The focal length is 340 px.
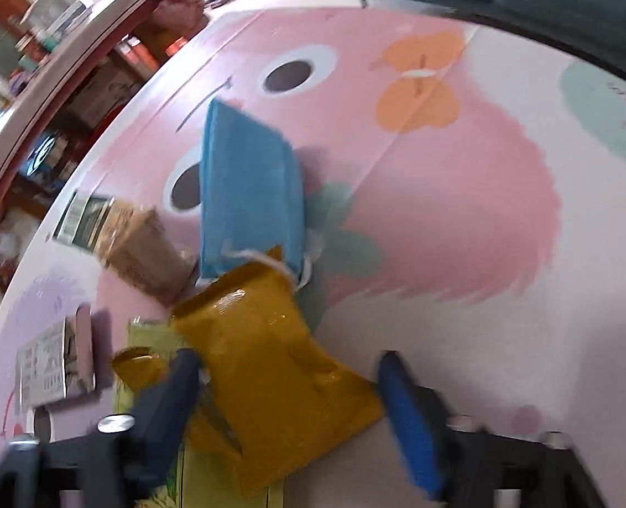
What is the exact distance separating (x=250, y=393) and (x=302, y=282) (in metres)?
0.055

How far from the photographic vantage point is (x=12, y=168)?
0.764m

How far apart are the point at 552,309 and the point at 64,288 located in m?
0.325

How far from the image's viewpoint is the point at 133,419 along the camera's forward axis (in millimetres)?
68

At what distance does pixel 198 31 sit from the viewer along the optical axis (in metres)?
1.124

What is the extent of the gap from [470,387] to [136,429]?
0.108 metres

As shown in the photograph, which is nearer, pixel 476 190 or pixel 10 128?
pixel 476 190

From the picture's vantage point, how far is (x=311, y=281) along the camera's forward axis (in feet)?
0.487

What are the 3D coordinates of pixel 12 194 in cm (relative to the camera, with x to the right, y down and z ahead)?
(-109.4, -24.7, 87.0)

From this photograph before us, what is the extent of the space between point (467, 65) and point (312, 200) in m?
0.127

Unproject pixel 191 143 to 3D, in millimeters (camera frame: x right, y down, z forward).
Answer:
(-87, -82, 228)

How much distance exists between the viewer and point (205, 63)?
282 mm

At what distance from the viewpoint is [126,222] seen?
5.98 inches

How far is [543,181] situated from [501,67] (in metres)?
0.083

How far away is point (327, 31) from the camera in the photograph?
0.227 meters

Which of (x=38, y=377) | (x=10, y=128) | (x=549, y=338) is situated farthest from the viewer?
(x=10, y=128)

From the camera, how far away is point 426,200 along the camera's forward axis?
0.469ft

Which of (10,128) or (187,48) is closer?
(187,48)

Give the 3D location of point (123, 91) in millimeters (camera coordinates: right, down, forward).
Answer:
(-973, -878, 1437)

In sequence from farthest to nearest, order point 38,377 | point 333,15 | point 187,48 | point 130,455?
1. point 187,48
2. point 333,15
3. point 38,377
4. point 130,455

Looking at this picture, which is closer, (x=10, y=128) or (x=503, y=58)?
(x=503, y=58)

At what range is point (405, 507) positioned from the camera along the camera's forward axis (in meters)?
0.097

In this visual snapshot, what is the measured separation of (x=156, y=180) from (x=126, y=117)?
0.150 metres
